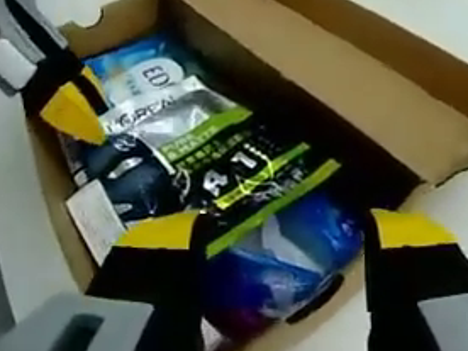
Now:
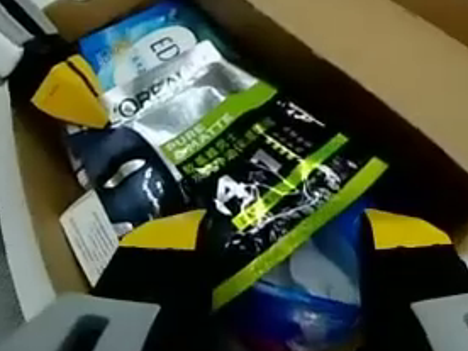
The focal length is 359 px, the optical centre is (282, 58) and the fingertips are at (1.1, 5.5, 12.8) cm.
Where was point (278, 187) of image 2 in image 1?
[254, 178]
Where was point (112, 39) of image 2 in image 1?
[108, 65]
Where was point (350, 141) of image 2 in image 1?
[311, 148]
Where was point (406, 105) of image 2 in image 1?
[356, 118]
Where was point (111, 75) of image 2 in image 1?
[108, 95]
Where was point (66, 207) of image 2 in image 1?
[72, 194]
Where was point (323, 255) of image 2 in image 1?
[288, 227]
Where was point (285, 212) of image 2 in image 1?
[258, 196]
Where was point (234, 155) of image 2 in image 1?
[218, 155]
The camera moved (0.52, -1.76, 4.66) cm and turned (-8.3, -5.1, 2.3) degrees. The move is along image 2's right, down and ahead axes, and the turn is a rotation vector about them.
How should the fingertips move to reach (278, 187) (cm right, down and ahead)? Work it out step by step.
Same point in image 1: (254, 178)
Lens distortion: small
With the camera's turn undone = (254, 178) rotated by (8.3, 5.1, -2.3) degrees = (290, 123)
Shift in y = 123 − 187 = -64 px
Pixels from centre = 123 − 58 = 65 px
Depth = (focal length × move down − pixels from centre × move ahead) / shift = (359 × (-1.76) − 65 × 4.66) / (-64) = (-631.84 − 302.9) / (-64) = -934.74 / (-64) = 14.6 cm
Right of the camera ≈ -0.2 cm
Down from the camera ≈ 5.5 cm
Offset = (right, down, depth) − fingertips = (-0.2, 5.5, 14.6) − (1.1, 5.5, 12.8) = (-1.3, 0.0, 1.8) cm
Is that point where the fingertips would close? no
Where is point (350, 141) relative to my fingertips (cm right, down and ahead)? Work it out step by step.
Same point in image 1: (311, 148)
Lens distortion: small
With the camera's turn undone = (311, 148) rotated by (8.3, 5.1, -2.3) degrees = (345, 93)
Shift in y = 93 − 141 = -48 px
Pixels from centre = 93 − 58 = 35 px
Depth = (focal length × move down − pixels from centre × move ahead) / shift = (359 × (-1.76) − 35 × 4.66) / (-48) = (-631.84 − 163.1) / (-48) = -794.94 / (-48) = 16.6 cm
Right of the camera ≈ 3.2 cm
Down from the camera ≈ 4.0 cm
Offset = (right, down, depth) − fingertips = (3.2, 4.0, 16.6) − (1.1, 5.5, 12.8) = (2.1, -1.5, 3.8) cm
Is that point where the fingertips would close? no
